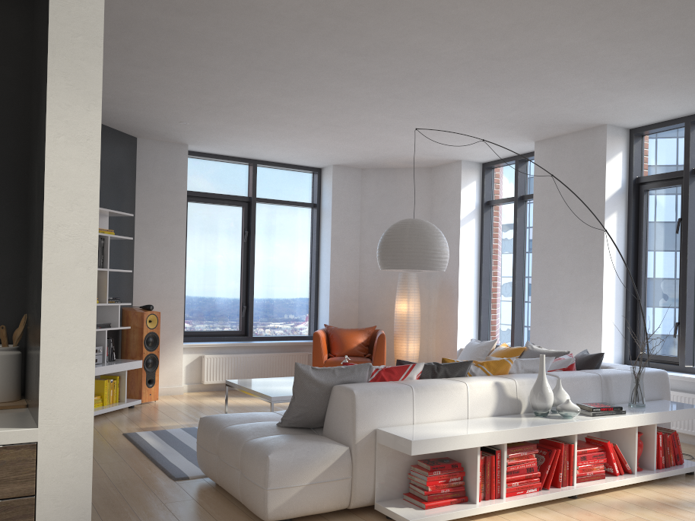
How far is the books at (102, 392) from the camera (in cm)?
680.3
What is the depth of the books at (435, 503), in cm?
389.5
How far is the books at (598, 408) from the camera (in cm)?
454.4
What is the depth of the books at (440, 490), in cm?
389.8
